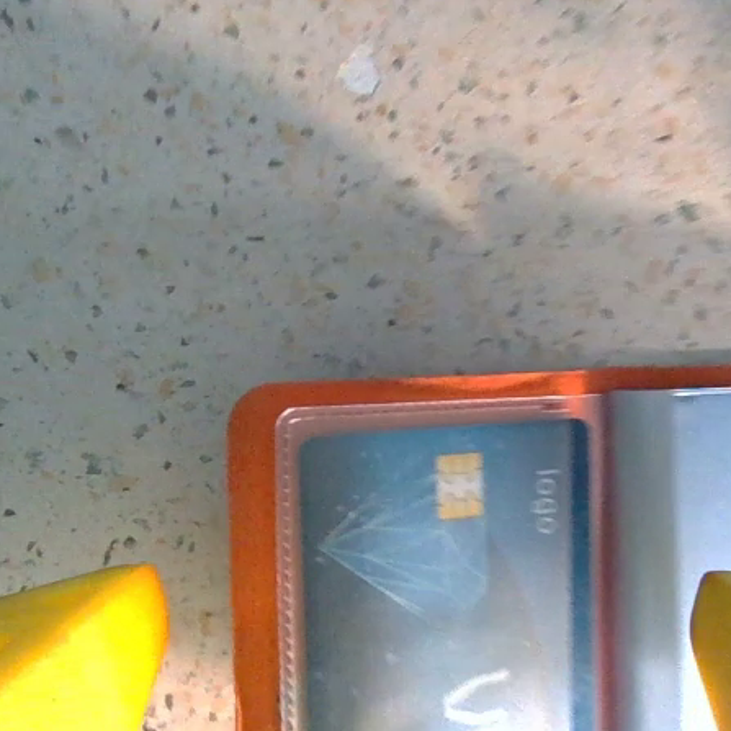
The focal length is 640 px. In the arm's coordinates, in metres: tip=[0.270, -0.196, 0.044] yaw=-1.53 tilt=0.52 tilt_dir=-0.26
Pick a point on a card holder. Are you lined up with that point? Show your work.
Card holder: at (252, 520)
Where the gripper would land: (406, 559)
Gap right in the picture ≈ -0.028 m
Gap up in the picture ≈ 0.007 m
Picture right, in the arm's axes = (cos(yaw), sin(yaw)) = (cos(-1.53), sin(-1.53)) = (0.041, -0.999)
Picture up, in the arm's axes = (-sin(yaw), cos(yaw)) = (0.999, 0.041)
Move = gap right · picture right + gap up · picture up = -0.028 · (0.041, -0.999) + 0.007 · (0.999, 0.041) = (0.006, 0.028) m
New position = tip + move = (0.270, -0.196) + (0.006, 0.028) = (0.276, -0.168) m
Length of the move = √(0.006² + 0.028²) = 0.029 m
Lined up (within 0.02 m)? 0.029 ≥ 0.02, so no
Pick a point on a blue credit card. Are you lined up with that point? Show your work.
Blue credit card: at (435, 586)
Where the gripper would land: (406, 559)
Gap right in the picture ≈ 0.006 m
Gap up in the picture ≈ -0.005 m
Picture right, in the arm's axes = (cos(yaw), sin(yaw)) = (cos(-1.53), sin(-1.53)) = (0.041, -0.999)
Picture up, in the arm's axes = (-sin(yaw), cos(yaw)) = (0.999, 0.041)
Move = gap right · picture right + gap up · picture up = 0.006 · (0.041, -0.999) + (-0.005) · (0.999, 0.041) = (-0.005, -0.006) m
New position = tip + move = (0.270, -0.196) + (-0.005, -0.006) = (0.265, -0.202) m
Length of the move = √((-0.005)² + (-0.006)²) = 0.008 m
Lined up (within 0.02 m)? 0.008 < 0.02, so yes
